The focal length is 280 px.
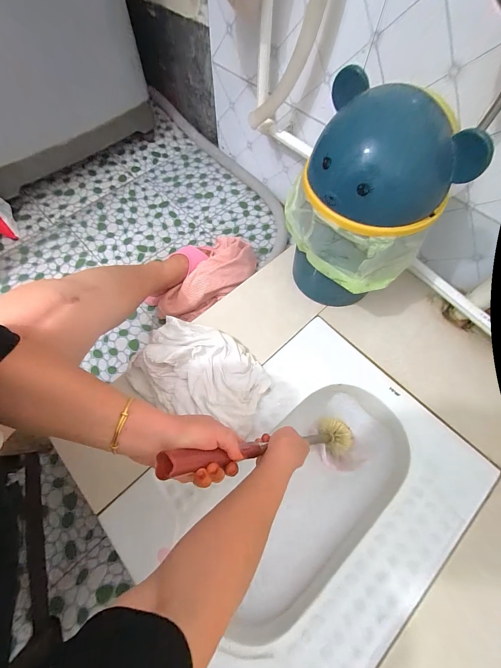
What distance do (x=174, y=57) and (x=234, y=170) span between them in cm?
38.5

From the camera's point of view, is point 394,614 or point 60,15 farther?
point 60,15

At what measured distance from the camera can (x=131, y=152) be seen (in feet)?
3.225

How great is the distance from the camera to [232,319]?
0.641 m

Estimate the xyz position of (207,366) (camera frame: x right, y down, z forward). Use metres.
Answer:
(-0.087, 0.067, 0.559)

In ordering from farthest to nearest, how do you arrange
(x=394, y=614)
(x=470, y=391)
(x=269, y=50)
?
(x=269, y=50), (x=470, y=391), (x=394, y=614)

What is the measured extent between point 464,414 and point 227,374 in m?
0.468

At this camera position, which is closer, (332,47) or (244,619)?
(244,619)

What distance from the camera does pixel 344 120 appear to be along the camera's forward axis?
1.388 feet

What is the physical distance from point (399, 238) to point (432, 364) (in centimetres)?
32.3

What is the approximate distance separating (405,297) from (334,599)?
600 mm

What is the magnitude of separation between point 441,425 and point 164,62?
52.89 inches

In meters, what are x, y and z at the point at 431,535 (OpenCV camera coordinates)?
(0.302, 0.338, 0.464)

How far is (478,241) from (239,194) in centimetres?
66.8

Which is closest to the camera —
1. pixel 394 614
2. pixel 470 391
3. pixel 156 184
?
pixel 394 614

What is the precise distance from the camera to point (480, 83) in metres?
0.458

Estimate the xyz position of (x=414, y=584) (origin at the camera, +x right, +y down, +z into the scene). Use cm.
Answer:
(25.8, 39.5, 43.2)

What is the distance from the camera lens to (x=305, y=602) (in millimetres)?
429

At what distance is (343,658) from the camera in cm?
38.6

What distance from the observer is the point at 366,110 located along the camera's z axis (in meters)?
0.410

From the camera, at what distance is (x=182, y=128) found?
102.8 cm

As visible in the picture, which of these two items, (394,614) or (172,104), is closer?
(394,614)

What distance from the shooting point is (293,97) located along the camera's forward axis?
2.171 ft
